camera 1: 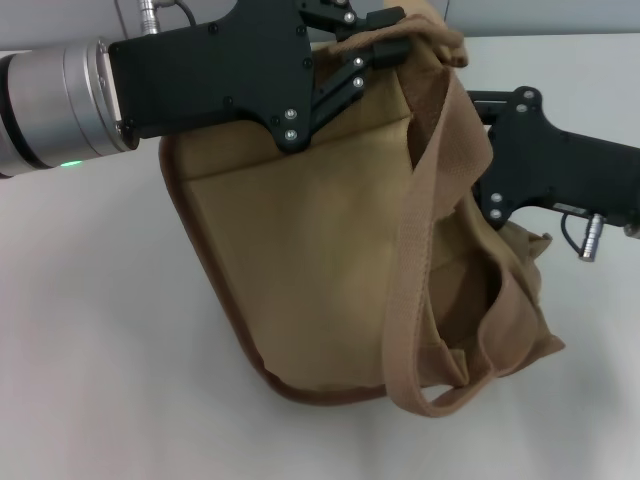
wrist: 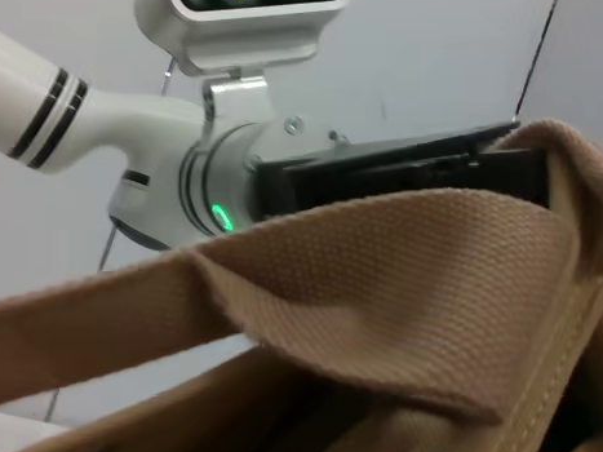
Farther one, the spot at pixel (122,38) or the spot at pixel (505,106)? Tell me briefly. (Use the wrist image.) Farther: the spot at pixel (505,106)
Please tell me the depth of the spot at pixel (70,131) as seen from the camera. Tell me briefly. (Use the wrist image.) Around 435 millimetres.
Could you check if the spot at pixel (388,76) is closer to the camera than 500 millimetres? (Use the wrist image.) no
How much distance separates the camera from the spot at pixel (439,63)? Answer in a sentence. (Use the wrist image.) It's about 900 millimetres away.
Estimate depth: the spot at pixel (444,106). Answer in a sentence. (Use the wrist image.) That's 911 millimetres.
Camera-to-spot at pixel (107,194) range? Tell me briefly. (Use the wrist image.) Approximately 813 millimetres.
